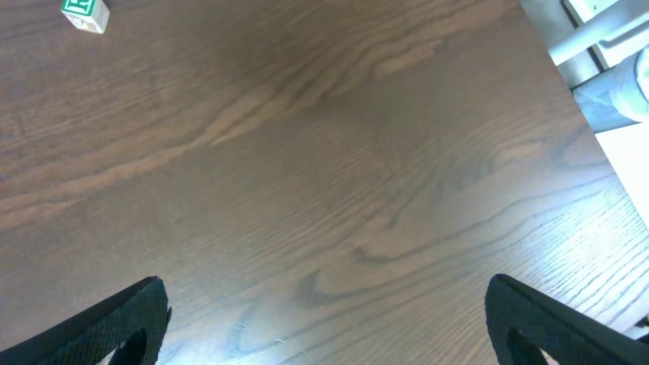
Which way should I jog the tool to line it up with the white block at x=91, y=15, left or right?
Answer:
Left
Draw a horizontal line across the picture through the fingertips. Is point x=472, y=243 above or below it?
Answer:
Above
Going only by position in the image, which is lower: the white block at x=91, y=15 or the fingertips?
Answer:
The fingertips
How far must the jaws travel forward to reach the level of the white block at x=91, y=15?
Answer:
31.5cm
